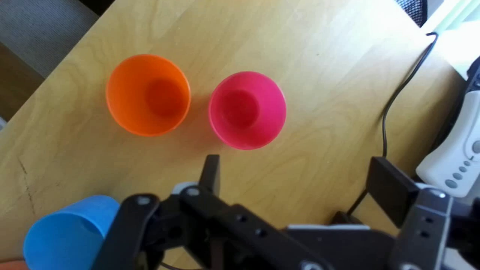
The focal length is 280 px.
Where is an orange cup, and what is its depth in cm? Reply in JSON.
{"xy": [148, 96], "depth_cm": 33.4}
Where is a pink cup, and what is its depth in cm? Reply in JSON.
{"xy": [247, 110], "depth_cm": 34.3}
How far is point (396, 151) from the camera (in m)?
0.380
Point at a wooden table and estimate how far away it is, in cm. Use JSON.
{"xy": [338, 123], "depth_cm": 36.6}
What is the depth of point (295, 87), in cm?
35.4
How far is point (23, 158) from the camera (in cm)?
33.4
